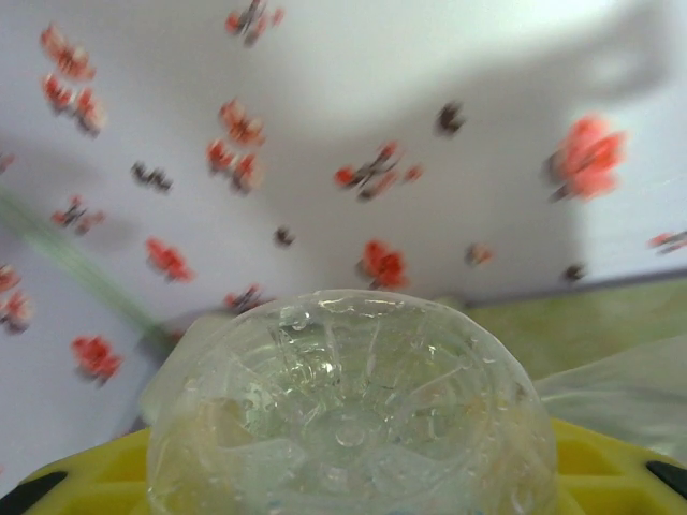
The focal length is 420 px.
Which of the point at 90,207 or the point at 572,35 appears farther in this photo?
the point at 90,207

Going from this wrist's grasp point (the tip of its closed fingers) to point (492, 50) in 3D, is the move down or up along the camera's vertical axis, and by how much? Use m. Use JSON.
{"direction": "up", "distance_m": 0.262}

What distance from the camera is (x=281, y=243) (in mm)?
719

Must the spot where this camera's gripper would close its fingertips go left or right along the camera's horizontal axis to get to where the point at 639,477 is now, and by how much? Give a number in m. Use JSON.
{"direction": "right", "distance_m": 0.040}

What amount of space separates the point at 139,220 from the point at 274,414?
76.2 centimetres

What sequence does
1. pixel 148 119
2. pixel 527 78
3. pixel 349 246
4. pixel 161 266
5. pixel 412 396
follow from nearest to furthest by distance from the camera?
pixel 412 396
pixel 527 78
pixel 148 119
pixel 349 246
pixel 161 266

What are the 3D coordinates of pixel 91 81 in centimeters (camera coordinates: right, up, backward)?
(-35.3, 24.6, -57.3)

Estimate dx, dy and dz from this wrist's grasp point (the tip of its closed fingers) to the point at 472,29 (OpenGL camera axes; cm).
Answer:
(13.3, 28.0, -34.9)

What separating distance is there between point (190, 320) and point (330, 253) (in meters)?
0.43

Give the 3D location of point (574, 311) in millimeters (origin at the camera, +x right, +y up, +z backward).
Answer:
(341, -80, -620)

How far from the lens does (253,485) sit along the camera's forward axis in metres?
0.06

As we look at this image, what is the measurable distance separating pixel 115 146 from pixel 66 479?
0.69 meters

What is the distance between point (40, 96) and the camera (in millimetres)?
605

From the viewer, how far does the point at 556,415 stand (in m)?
0.26

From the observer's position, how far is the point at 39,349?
2.567 ft

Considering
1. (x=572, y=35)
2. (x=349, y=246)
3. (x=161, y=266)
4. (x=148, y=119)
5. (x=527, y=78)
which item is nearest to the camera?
(x=572, y=35)

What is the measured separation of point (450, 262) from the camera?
2.214 feet

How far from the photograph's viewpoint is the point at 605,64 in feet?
1.44

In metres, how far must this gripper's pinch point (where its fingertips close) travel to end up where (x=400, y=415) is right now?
0.01

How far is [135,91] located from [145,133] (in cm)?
6.4

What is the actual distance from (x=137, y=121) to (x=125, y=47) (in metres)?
0.10

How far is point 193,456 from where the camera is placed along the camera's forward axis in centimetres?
6.9

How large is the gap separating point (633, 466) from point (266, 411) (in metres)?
0.07

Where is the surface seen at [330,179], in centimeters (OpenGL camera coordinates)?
(-2.4, 11.5, -61.1)

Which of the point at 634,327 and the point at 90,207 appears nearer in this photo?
the point at 634,327

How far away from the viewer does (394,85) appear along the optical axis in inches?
19.64
